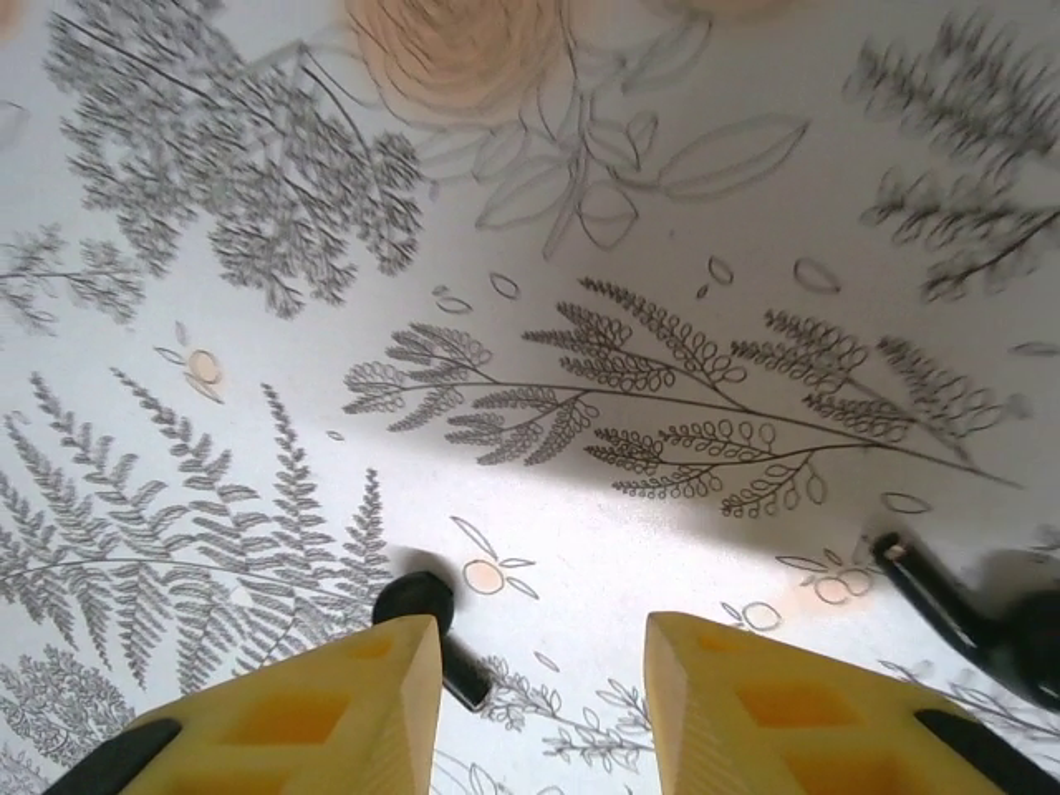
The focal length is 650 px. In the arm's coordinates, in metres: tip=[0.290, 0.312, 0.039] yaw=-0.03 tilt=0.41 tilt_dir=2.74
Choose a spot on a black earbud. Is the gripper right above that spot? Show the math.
Black earbud: at (1014, 646)
Going straight down, the gripper lands at: (596, 552)
Offset right in the image ≈ 0.064 m
Offset up in the image ≈ 0.000 m
Image right, in the arm's axes = (cos(yaw), sin(yaw)) = (cos(-0.03), sin(-0.03)) = (1.000, -0.030)
Image up, in the arm's axes = (-sin(yaw), cos(yaw)) = (0.030, 1.000)
Move = offset right · image right + offset up · image up = 0.064 · (1.000, -0.030) + 0.000 · (0.030, 1.000) = (0.064, -0.002) m
New position = tip + move = (0.290, 0.312) + (0.064, -0.002) = (0.354, 0.310) m
Distance to move = √(0.064² + (-0.002)²) = 0.064 m
Lined up (within 0.02 m)? 0.064 ≥ 0.02, so no
